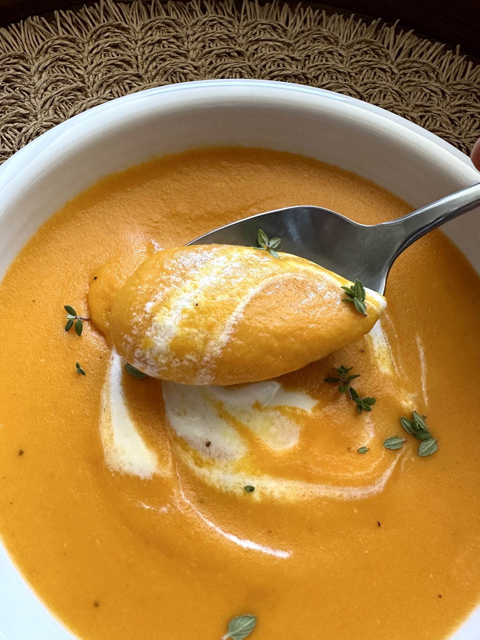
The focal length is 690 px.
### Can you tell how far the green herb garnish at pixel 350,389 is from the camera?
16.5 centimeters

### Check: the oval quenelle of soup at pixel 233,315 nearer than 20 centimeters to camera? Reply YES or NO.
YES

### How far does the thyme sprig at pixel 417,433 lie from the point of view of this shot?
16.5 centimeters

